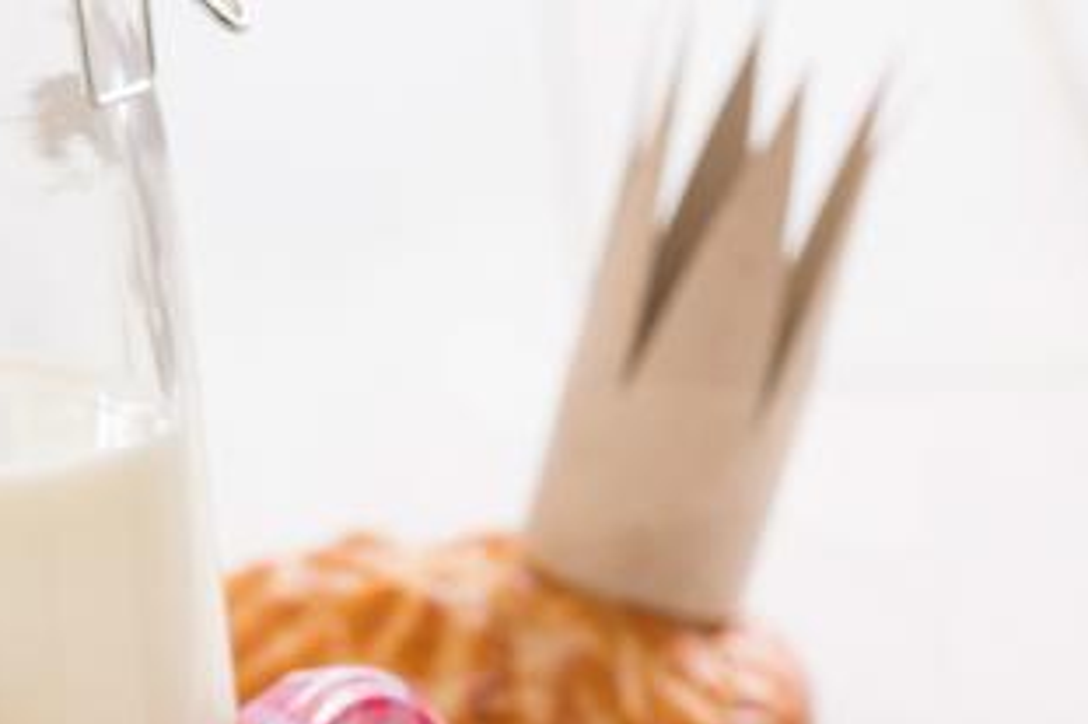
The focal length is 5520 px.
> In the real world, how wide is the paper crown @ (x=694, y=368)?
Probably around 4.0 centimetres.
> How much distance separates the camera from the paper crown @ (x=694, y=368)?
I'd say 98.2 centimetres.
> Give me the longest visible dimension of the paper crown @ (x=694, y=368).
Probably 10.1 centimetres.
